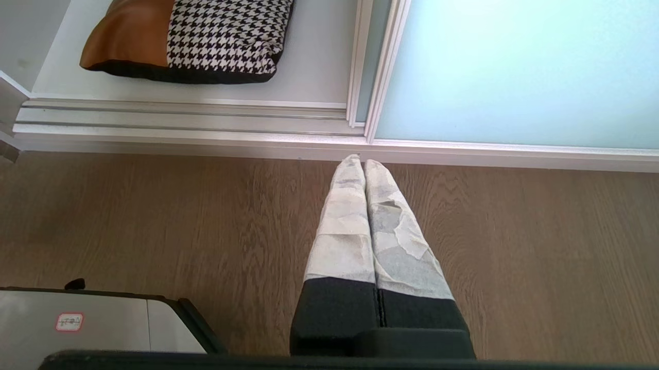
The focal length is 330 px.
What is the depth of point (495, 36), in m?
0.453
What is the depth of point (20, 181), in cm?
75.4
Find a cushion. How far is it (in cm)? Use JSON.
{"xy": [186, 41], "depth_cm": 67.6}
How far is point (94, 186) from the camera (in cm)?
75.6
